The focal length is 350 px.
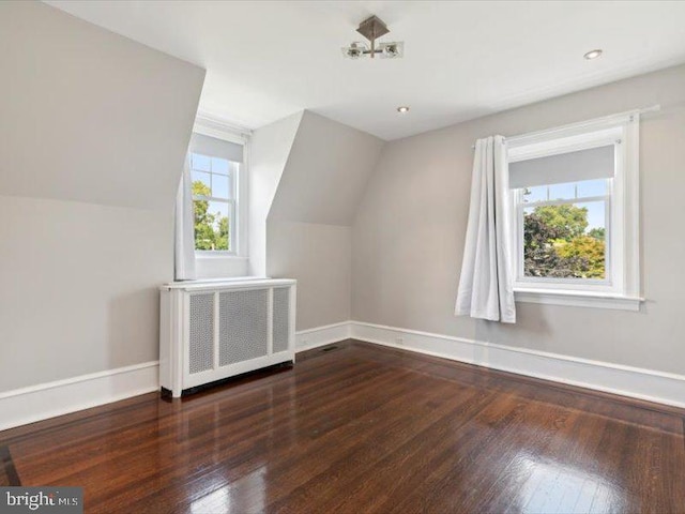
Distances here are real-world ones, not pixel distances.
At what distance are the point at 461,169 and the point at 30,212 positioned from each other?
3702mm

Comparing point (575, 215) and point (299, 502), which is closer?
point (299, 502)

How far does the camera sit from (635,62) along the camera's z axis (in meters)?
2.57

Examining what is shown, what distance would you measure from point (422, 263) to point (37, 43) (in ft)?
11.9

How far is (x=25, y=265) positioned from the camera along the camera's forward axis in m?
2.35

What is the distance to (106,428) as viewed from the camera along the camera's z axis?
7.48ft

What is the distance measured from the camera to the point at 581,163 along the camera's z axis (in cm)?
317

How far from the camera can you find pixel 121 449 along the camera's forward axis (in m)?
2.03

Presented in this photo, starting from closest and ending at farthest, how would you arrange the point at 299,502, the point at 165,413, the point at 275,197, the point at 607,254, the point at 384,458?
the point at 299,502 → the point at 384,458 → the point at 165,413 → the point at 607,254 → the point at 275,197

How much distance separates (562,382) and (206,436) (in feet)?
9.62

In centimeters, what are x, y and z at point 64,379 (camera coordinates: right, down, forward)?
(-199, 88, 251)

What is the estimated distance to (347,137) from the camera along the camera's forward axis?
12.9ft

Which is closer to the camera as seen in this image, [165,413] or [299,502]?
[299,502]

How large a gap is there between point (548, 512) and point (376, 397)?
1401mm

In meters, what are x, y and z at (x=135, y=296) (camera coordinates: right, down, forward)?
(-1.70, 0.32, 2.88)

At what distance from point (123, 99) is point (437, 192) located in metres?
3.02

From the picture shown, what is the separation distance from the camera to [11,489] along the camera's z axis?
1.65m

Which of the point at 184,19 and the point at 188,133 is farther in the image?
the point at 188,133

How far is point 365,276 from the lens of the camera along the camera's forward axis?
466 centimetres

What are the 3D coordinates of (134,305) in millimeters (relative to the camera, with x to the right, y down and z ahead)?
(-1711, 400, 2875)

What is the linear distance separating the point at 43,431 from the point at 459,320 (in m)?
3.54

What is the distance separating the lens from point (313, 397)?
280 cm

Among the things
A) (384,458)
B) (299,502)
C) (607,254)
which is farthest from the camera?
(607,254)
